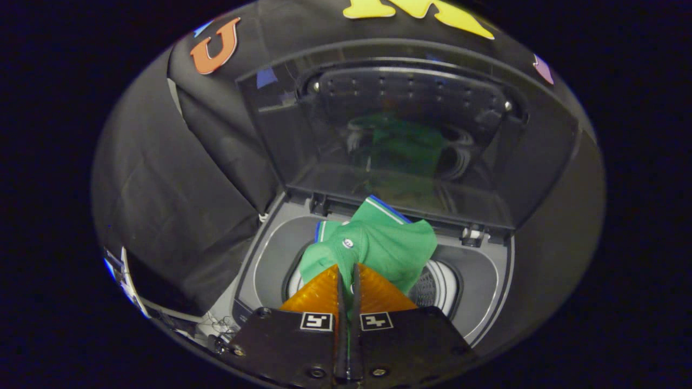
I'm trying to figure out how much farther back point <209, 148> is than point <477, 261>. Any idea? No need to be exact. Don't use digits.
sixteen inches

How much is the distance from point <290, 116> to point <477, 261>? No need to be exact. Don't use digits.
twelve inches

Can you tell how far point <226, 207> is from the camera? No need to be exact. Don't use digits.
thirty-two inches

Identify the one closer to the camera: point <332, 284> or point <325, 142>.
point <332, 284>

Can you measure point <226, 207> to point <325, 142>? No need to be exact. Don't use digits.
thirty-seven inches

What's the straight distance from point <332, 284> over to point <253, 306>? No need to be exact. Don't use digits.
seven inches

